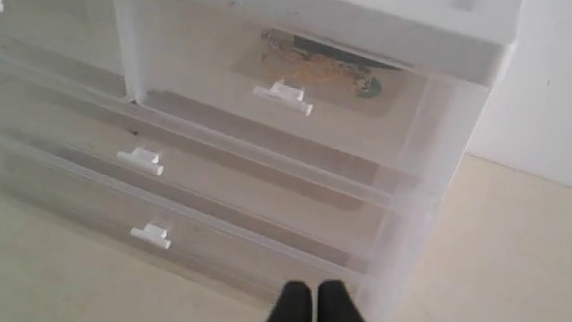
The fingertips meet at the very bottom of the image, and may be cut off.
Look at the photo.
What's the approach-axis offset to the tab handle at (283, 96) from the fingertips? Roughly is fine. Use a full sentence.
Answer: The approach depth from the fingertips to the tab handle at (283, 96) is about 0.16 m.
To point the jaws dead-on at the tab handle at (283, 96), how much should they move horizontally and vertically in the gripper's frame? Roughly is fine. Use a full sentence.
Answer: To line the gripper up with the tab handle at (283, 96) in its own frame, it should move 0.02 m to the left and 0.02 m up.
